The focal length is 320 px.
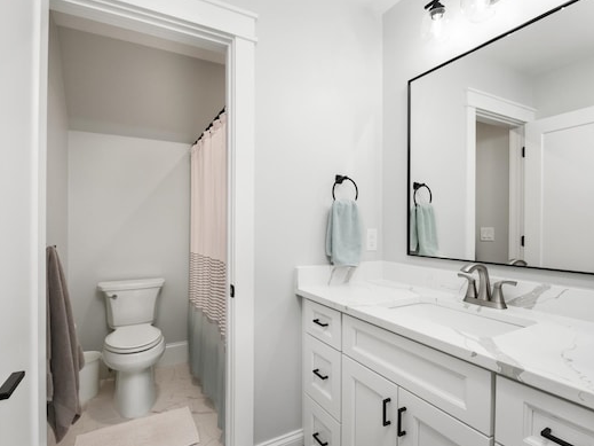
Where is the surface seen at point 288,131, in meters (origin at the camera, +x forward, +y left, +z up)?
(1.63, 0.04, 0.46)

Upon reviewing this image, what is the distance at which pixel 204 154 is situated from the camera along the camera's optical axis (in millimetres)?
2380

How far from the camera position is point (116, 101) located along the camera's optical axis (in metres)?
2.55

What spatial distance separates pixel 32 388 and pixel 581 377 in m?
1.40

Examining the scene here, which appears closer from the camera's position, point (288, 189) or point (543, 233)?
point (543, 233)

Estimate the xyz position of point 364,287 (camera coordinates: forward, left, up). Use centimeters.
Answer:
(167, -36, -34)

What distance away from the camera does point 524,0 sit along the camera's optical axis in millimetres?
1266

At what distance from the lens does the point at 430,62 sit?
1.65m

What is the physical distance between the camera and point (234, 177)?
149 cm

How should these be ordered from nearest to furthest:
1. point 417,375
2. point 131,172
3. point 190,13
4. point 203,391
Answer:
point 417,375, point 190,13, point 203,391, point 131,172

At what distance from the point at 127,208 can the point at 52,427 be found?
1.64 m

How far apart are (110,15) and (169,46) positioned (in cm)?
111

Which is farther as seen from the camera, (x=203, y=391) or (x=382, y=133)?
(x=203, y=391)

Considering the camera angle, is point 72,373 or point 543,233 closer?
point 543,233

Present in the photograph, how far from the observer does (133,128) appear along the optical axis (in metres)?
2.73

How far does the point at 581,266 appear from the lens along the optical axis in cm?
107

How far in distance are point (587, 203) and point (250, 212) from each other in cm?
129

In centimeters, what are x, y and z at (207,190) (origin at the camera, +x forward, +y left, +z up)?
(225, 63, 22)

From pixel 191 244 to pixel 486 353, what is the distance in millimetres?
2452

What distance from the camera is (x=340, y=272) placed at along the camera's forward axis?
1745mm

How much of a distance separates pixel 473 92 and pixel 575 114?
45cm

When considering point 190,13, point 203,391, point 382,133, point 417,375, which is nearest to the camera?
point 417,375

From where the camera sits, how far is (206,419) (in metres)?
2.02
